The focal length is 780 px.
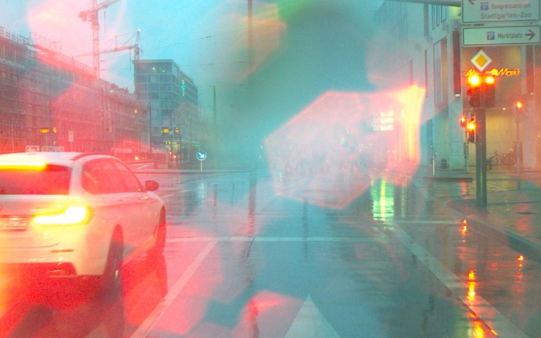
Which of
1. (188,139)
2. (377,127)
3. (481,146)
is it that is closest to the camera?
(188,139)

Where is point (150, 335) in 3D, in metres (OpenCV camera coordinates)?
(-1.07, 1.42, 7.11)

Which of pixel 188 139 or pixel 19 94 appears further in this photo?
pixel 188 139

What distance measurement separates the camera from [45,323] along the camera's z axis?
7.74 meters

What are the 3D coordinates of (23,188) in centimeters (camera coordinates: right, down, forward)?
(-242, 18, 787)

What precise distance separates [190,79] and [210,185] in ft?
21.3

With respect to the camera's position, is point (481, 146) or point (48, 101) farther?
point (481, 146)

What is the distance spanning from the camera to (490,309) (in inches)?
299

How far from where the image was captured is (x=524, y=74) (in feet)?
176

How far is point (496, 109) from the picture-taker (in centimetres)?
5996

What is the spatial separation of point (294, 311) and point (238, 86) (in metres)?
42.5

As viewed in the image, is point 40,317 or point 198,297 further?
point 198,297

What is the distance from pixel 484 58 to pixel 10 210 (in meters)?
15.0

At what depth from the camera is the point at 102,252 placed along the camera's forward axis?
7.95m

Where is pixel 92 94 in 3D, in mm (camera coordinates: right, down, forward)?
(-1791, -725, 8010)

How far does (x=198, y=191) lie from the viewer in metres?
49.6

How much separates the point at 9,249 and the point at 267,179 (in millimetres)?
42074

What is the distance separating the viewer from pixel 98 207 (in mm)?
8235

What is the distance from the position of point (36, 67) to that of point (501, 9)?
14.8 m

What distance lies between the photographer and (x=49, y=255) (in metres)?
7.78

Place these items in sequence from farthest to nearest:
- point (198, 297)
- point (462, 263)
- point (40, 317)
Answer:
point (462, 263)
point (198, 297)
point (40, 317)

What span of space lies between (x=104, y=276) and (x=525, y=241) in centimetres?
691

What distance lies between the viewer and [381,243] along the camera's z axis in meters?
66.0
